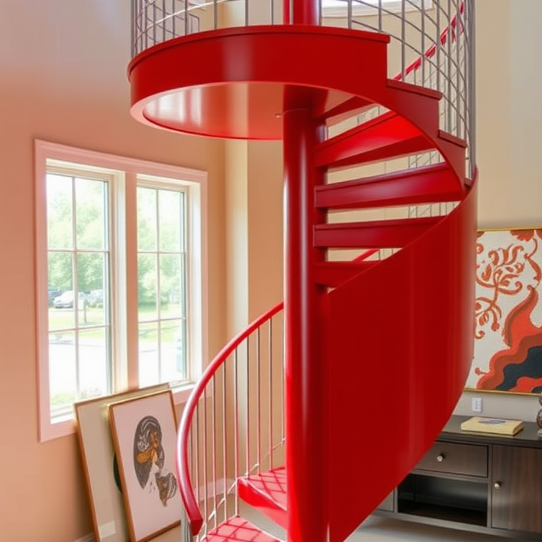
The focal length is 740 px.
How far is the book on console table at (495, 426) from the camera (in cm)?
448.4
